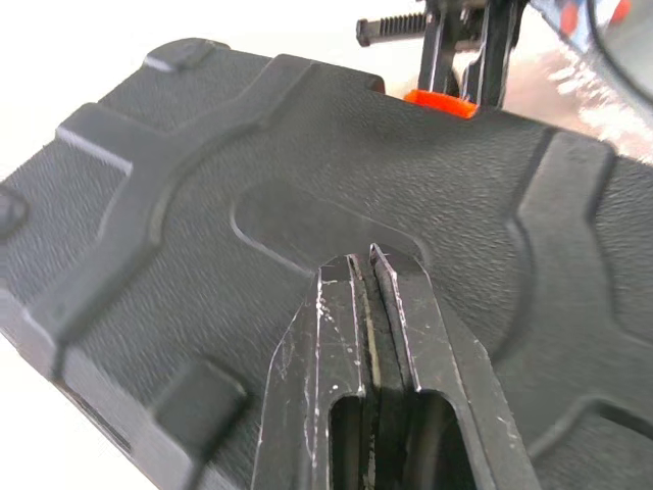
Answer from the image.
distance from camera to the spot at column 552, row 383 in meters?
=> 0.093
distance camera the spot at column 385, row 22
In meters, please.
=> 0.181
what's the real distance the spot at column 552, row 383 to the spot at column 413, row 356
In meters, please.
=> 0.054
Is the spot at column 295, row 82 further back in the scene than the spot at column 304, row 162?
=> yes
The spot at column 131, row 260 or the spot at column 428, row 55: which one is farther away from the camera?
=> spot at column 428, row 55
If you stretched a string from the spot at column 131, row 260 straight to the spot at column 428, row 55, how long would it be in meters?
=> 0.142
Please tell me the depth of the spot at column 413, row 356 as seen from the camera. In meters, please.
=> 0.059
